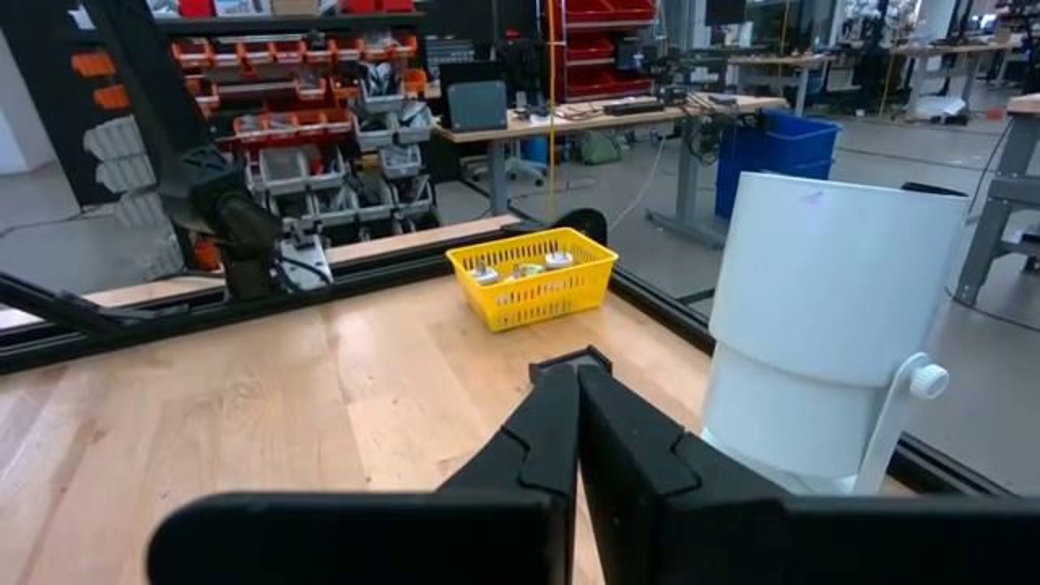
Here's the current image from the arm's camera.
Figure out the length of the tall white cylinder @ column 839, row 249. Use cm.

Around 15.0 cm, longest side.

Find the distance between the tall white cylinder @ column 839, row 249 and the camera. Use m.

That's 0.241 m.

